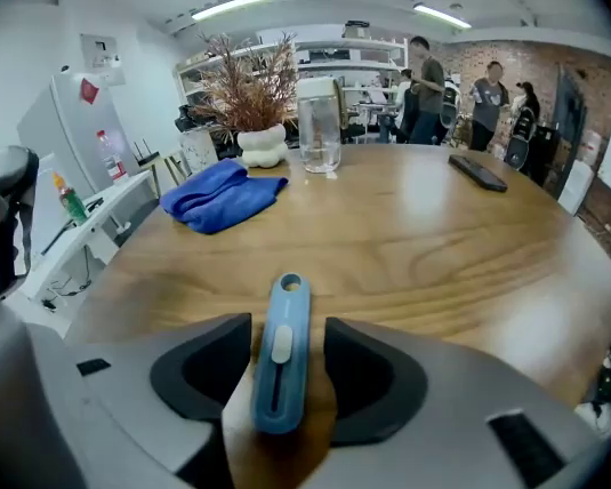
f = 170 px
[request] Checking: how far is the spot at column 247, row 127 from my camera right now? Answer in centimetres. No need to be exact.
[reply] 28 cm
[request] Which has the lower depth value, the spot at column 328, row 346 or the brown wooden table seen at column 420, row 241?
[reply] The spot at column 328, row 346
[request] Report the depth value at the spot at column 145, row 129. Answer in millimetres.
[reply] 1292 mm
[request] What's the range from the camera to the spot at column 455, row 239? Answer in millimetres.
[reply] 159 mm
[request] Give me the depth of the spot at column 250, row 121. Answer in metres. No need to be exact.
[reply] 0.27 m
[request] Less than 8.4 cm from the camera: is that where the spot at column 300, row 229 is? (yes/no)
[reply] No
